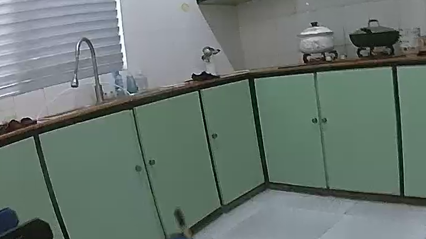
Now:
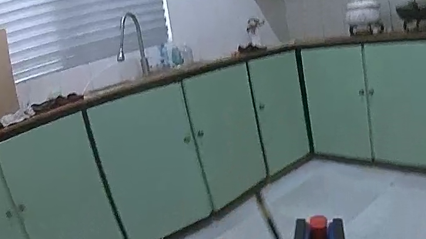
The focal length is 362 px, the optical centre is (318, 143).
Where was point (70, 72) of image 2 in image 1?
[26, 97]
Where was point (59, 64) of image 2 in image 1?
[15, 88]
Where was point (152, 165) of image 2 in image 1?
[104, 194]
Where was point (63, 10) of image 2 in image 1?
[22, 32]
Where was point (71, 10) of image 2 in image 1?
[29, 33]
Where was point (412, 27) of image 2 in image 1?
[365, 53]
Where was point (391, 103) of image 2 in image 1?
[344, 131]
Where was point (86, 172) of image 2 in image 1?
[38, 198]
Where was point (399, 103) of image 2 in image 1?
[352, 130]
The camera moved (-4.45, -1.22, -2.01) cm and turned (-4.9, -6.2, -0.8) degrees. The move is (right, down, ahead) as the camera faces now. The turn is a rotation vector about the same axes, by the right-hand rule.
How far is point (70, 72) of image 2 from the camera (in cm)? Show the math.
Same point in image 1: (26, 97)
Lens distortion: too large to triangulate
Depth ≈ 160.2 cm
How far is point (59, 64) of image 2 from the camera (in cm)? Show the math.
Same point in image 1: (15, 88)
Lens distortion: too large to triangulate
Depth ≈ 154.4 cm
